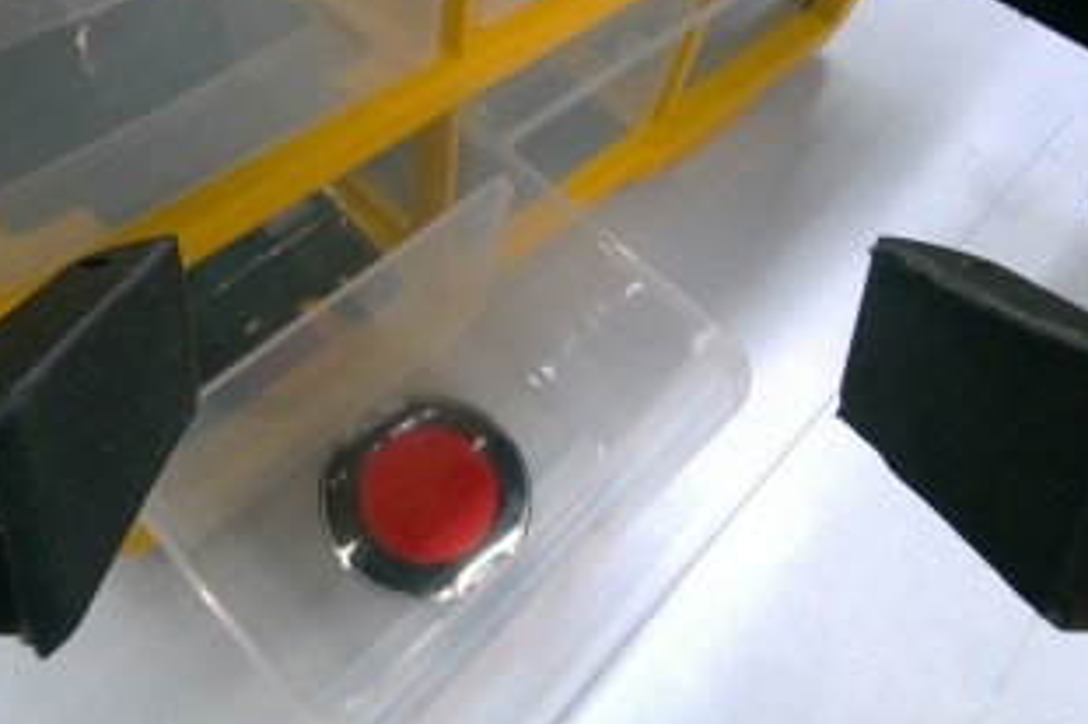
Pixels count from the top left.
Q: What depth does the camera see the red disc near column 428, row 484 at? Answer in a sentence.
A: Relative to the camera, the red disc near column 428, row 484 sits at a depth of 22.1cm.
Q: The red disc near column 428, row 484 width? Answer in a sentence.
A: Side to side, the width of the red disc near column 428, row 484 is about 3.8cm.
